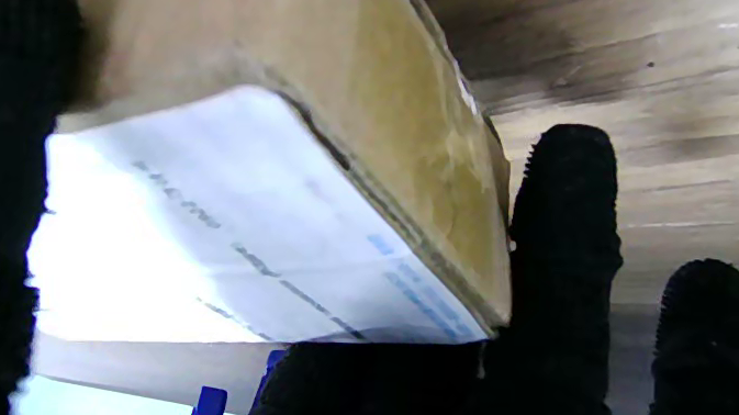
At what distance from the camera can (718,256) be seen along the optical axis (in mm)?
173

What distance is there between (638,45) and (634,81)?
0.010 metres

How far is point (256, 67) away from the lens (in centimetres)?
6.5

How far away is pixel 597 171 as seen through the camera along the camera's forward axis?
119mm

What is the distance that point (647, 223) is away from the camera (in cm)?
17.1

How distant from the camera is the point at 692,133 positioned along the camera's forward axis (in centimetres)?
13.6

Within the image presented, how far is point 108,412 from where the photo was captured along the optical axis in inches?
31.48

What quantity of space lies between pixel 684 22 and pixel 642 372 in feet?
0.616

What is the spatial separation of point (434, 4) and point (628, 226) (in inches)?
3.63

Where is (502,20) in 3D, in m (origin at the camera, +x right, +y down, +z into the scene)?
(0.028, -0.040, 0.125)

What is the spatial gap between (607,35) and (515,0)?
20mm

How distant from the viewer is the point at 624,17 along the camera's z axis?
0.382ft

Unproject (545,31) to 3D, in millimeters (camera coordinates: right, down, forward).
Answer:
(37, -37, 124)

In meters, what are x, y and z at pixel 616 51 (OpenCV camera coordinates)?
(0.052, -0.033, 0.124)

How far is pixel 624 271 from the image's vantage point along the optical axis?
19.5 cm

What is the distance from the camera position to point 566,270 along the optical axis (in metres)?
0.114
